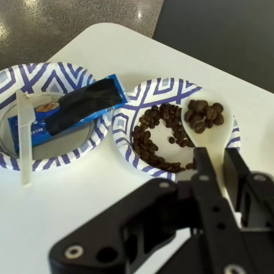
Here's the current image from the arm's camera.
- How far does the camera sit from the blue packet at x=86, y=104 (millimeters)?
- The blue packet at x=86, y=104 sits about 310 mm away.
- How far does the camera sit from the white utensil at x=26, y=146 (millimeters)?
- The white utensil at x=26, y=146 sits about 283 mm away.
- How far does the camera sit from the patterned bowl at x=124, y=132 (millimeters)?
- The patterned bowl at x=124, y=132 sits about 313 mm away.
